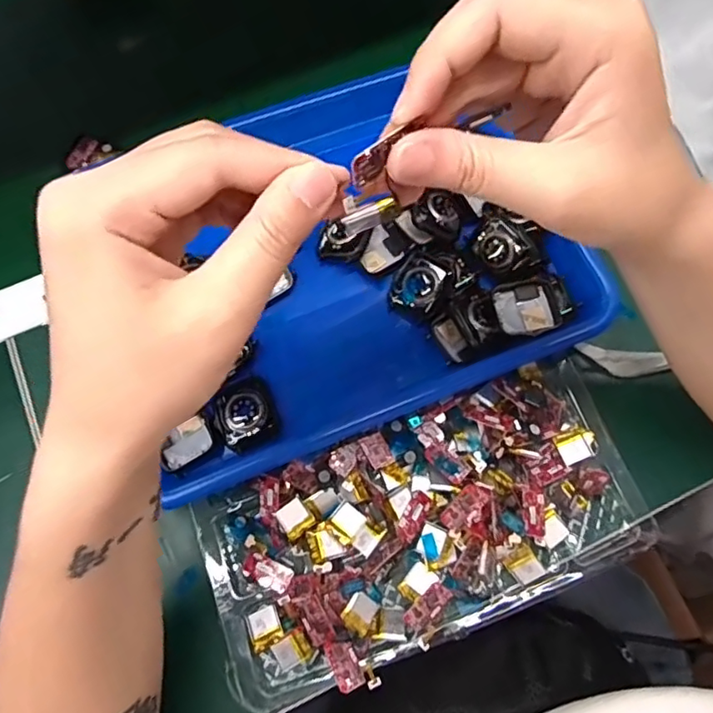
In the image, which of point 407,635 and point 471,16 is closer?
point 471,16

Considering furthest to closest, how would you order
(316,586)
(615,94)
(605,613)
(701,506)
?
(701,506)
(605,613)
(316,586)
(615,94)

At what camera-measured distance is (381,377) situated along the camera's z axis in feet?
1.272

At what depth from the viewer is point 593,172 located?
18.1cm

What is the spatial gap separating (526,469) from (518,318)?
95 mm

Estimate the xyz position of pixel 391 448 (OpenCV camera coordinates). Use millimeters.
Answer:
(22, 57, 355)

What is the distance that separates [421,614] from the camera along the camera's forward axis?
0.330 meters

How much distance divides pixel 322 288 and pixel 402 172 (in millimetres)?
213

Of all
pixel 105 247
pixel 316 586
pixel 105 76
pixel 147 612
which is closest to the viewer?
pixel 105 247

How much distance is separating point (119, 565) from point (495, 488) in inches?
8.59

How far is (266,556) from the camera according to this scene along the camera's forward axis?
341mm

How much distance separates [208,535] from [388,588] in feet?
0.373

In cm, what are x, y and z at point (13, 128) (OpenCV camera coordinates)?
(-47.9, -31.9, 81.1)

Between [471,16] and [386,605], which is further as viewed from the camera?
[386,605]

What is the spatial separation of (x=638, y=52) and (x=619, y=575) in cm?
48.9

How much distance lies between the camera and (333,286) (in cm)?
38.9

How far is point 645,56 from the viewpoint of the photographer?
6.80 inches

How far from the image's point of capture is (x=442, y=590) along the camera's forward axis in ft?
1.082

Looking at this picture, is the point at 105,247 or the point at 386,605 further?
the point at 386,605

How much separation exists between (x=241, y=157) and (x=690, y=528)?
32.65 inches

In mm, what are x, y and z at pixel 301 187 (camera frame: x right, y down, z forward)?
(-16, -50, 169)

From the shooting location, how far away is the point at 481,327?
1.189 ft

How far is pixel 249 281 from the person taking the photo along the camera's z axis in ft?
0.538
